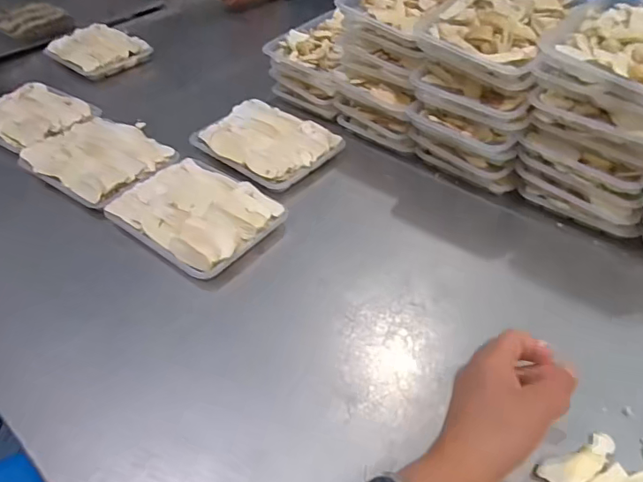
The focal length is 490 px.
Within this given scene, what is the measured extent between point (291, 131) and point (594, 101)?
1.184 ft

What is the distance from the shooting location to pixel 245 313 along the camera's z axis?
0.509 meters

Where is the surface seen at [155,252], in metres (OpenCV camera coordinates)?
(-0.180, 0.012, 0.532)

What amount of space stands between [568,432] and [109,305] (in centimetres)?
43.9

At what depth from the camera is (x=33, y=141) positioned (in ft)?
2.300

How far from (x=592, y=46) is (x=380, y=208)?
27.2cm

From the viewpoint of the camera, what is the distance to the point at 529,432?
1.039 ft

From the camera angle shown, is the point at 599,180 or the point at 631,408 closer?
the point at 631,408

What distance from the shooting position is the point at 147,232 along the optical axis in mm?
548

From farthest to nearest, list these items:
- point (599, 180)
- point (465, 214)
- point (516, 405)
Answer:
point (465, 214) > point (599, 180) > point (516, 405)

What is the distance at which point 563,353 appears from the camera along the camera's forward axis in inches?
17.42

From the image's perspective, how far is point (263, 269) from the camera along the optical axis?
1.758ft

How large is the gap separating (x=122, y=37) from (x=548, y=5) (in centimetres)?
77.1

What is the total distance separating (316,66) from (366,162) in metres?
0.181

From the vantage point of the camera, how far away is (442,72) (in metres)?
0.570

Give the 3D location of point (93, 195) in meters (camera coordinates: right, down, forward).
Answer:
(-0.278, -0.055, 0.601)

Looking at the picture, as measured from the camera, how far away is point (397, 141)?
65.8 cm

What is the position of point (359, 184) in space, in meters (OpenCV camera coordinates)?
(0.049, -0.073, 0.629)

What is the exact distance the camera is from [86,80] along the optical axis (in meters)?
0.920

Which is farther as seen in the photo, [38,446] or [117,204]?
[117,204]

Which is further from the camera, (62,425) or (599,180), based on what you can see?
(599,180)

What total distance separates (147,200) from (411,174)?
329mm

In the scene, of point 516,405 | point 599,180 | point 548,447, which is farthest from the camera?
point 599,180
